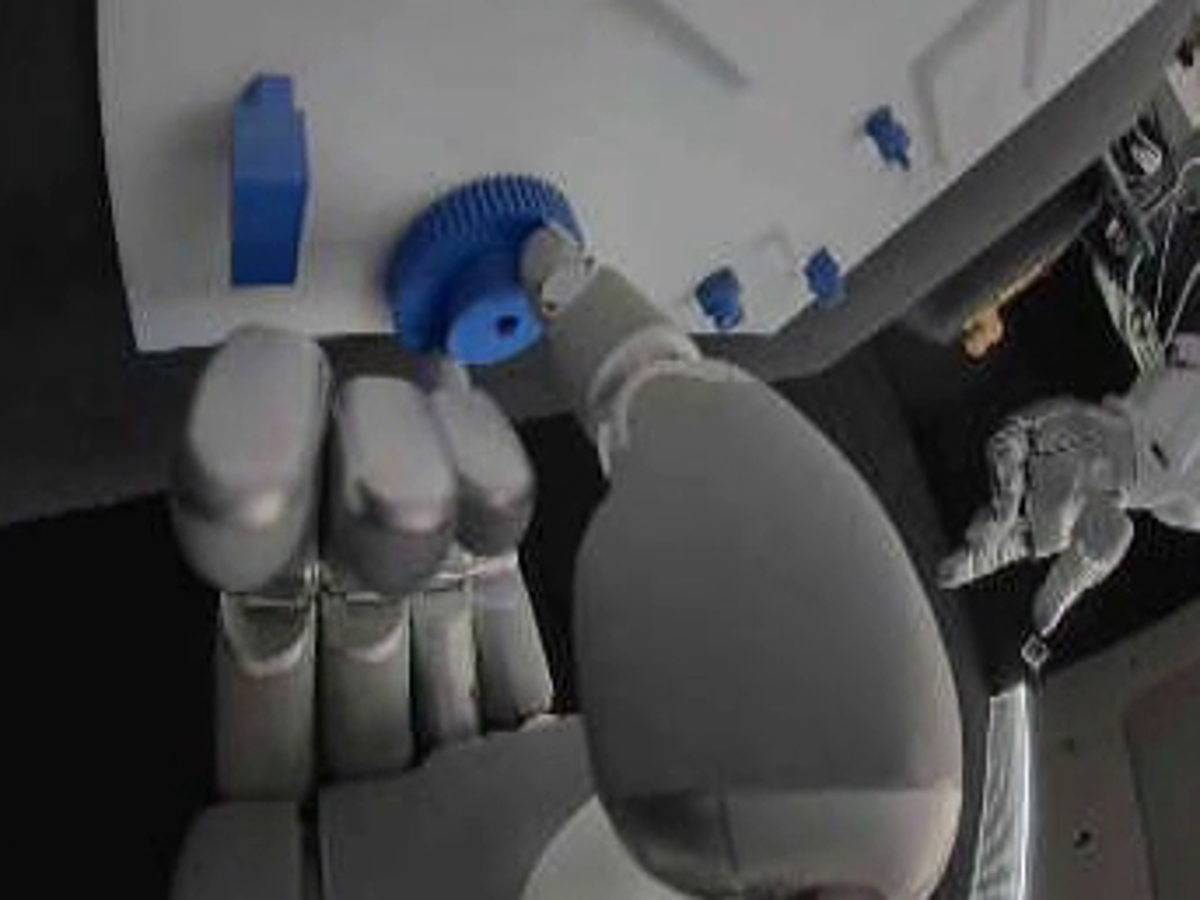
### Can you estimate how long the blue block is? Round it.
0.03 m.

